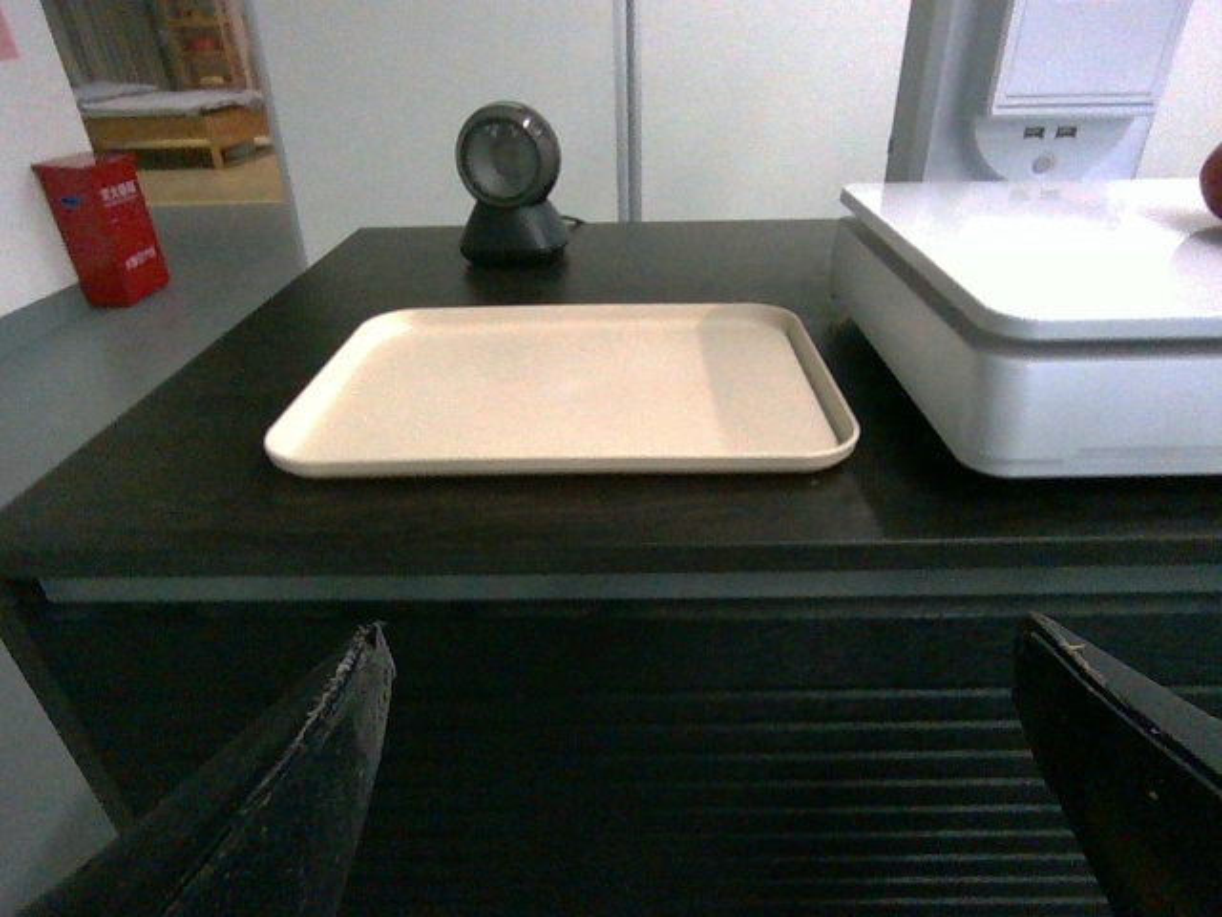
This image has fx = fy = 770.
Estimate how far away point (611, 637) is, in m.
0.347
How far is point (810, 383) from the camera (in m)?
0.459
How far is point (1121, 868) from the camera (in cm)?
8.2
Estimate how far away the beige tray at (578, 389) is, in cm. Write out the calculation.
Actual size ≈ 30.5 cm
Edge pixels: (301, 393), (834, 386)
Size in pixels = sqrt((834 - 301)^2 + (393 - 386)^2) = 533 px
Depth = focal length * actual size / size in pixels = 770 * 30.5 / 533 = 44.1 cm
